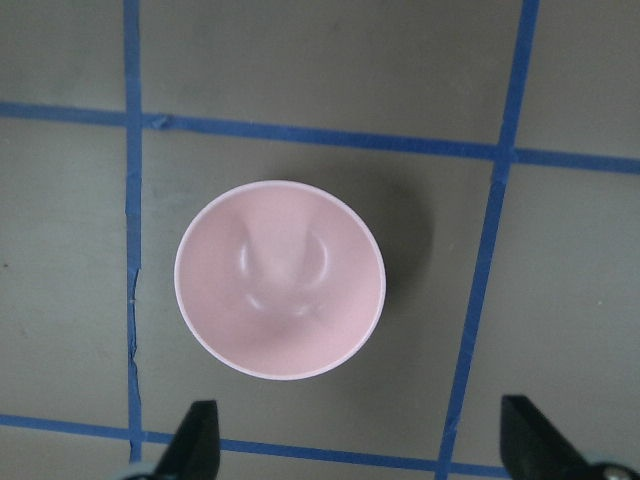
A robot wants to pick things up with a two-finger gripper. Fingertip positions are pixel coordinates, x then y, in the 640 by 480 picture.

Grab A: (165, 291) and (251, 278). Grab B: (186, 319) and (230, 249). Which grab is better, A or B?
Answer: A

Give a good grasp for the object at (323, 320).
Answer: [[314, 280], [390, 307]]

